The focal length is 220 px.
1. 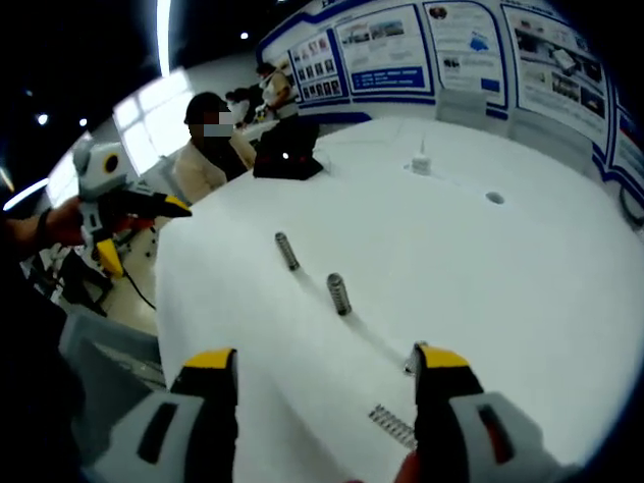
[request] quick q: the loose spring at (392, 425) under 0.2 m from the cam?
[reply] yes
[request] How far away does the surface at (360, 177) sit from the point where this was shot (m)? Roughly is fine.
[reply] roughly 0.44 m
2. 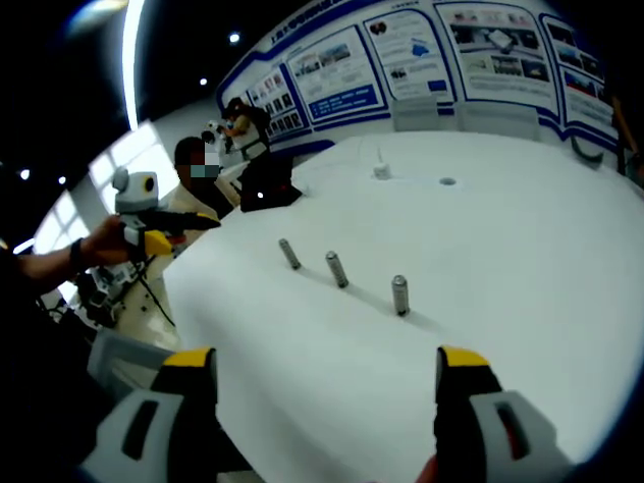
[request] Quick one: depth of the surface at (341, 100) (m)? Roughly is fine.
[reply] roughly 2.12 m
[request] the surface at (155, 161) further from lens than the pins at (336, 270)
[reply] yes
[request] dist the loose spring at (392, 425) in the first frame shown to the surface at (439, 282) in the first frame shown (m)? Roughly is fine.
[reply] roughly 0.16 m
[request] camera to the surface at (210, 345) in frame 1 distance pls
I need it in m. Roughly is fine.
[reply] roughly 0.22 m
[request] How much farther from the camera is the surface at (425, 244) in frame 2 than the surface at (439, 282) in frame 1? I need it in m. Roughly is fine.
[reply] 0.08 m
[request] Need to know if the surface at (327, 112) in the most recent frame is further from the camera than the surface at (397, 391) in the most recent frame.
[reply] yes
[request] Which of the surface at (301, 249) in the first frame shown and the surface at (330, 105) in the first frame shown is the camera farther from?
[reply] the surface at (330, 105) in the first frame shown
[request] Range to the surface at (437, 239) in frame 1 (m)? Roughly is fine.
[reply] roughly 0.26 m
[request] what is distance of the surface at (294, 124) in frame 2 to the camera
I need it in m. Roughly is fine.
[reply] roughly 2.83 m
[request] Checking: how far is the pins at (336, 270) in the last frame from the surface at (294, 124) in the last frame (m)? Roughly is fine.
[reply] roughly 3.15 m
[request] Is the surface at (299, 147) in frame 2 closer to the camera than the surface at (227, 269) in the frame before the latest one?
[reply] no
